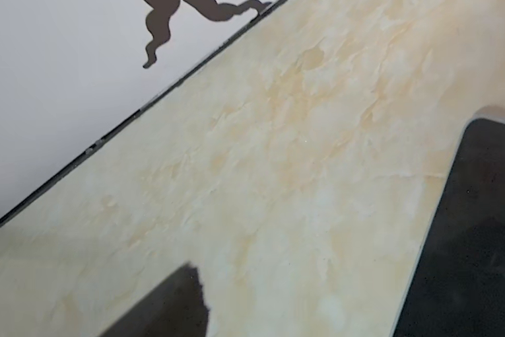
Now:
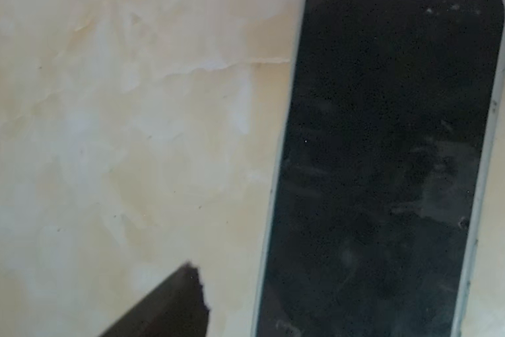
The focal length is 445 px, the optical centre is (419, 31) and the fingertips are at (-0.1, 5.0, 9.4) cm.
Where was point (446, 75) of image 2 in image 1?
out of view
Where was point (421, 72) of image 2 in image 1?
out of view
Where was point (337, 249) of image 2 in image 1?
[451, 291]
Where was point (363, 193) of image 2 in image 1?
[472, 257]
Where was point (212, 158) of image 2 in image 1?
[388, 229]
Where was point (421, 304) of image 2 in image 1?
out of view
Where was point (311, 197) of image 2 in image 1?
[441, 255]
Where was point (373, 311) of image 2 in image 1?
out of view
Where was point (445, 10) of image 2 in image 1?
out of view
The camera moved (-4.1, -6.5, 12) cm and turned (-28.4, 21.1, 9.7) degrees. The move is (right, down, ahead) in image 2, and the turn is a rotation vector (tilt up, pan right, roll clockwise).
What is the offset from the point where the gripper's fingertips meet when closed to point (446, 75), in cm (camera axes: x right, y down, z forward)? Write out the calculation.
Same point in image 1: out of view, so can't triangulate
Depth ≈ 14.6 cm
Right of the camera = (x - centre x) · depth / focal length = (446 - 419) · 14.6 / 445 = 0.9 cm
Down from the camera = (y - centre y) · depth / focal length = (75 - 31) · 14.6 / 445 = 1.4 cm
Offset = (right, down, depth) - fingertips = (0.9, 1.4, 14.6) - (-0.1, 5.0, 9.4) = (1.0, -3.6, 5.2) cm
Would the fingertips close on that exact spot? no
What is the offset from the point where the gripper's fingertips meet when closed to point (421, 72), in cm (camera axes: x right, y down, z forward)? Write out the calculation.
Same point in image 1: out of view, so can't triangulate
Depth ≈ 14.8 cm
Right of the camera = (x - centre x) · depth / focal length = (421 - 419) · 14.8 / 445 = 0.1 cm
Down from the camera = (y - centre y) · depth / focal length = (72 - 31) · 14.8 / 445 = 1.4 cm
Offset = (right, down, depth) - fingertips = (0.1, 1.4, 14.8) - (-0.1, 5.0, 9.4) = (0.2, -3.6, 5.4) cm
Would the fingertips close on that exact spot? no
